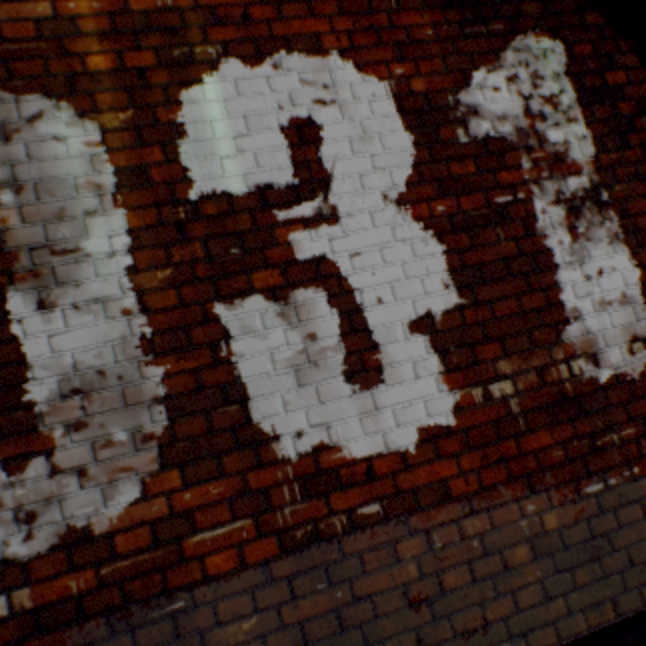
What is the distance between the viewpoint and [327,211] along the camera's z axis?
9.76 feet

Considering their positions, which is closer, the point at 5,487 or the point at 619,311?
the point at 5,487

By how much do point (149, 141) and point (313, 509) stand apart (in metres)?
1.74

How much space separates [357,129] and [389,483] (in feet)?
5.48

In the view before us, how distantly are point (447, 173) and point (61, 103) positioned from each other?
1792 millimetres

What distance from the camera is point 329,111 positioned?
122 inches

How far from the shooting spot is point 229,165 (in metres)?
2.91

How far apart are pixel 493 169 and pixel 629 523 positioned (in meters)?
1.84

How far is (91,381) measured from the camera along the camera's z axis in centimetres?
256

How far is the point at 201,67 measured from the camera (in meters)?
2.98

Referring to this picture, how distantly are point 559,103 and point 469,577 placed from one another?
2.46 metres

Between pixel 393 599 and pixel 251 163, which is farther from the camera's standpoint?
pixel 251 163

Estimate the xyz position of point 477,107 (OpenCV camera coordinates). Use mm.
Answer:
(790, -1103, 3306)

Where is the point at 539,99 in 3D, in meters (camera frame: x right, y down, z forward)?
(1.14, -1.18, 3.42)

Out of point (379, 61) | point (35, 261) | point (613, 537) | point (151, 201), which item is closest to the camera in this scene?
point (35, 261)

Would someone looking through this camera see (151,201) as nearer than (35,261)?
No

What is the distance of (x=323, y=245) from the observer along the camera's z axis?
293 cm

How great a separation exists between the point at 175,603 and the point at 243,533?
36 cm

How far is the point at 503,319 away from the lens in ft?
10.1

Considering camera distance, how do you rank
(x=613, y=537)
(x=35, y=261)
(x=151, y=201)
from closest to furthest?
(x=35, y=261), (x=151, y=201), (x=613, y=537)

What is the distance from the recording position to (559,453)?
3.00 metres

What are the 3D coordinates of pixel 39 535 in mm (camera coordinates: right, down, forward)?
(-1070, 801, 2397)

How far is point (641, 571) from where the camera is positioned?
117 inches
